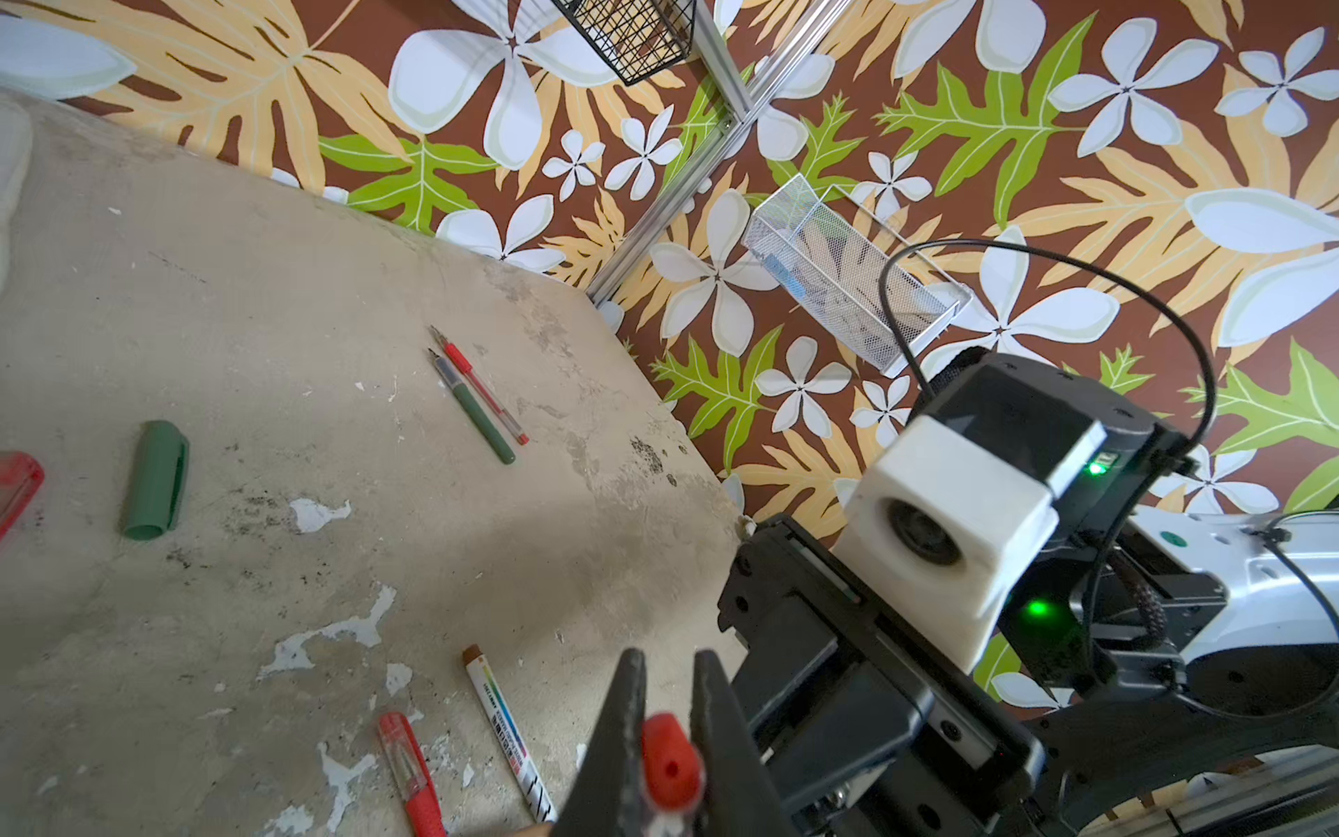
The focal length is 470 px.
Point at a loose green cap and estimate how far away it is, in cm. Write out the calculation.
Location: (156, 478)
Endpoints: (143, 541), (170, 423)
Apparent size = √((170 - 143)² + (541 - 423)²) = 121 px
Actual size ≈ 5.6 cm
Depth = focal length × actual size / apparent size = 470 × 5.6 / 121 = 21.8 cm
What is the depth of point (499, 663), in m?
0.287
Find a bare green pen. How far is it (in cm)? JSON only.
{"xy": [474, 408], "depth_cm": 40.7}
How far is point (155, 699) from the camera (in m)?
0.180
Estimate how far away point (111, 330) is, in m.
0.249
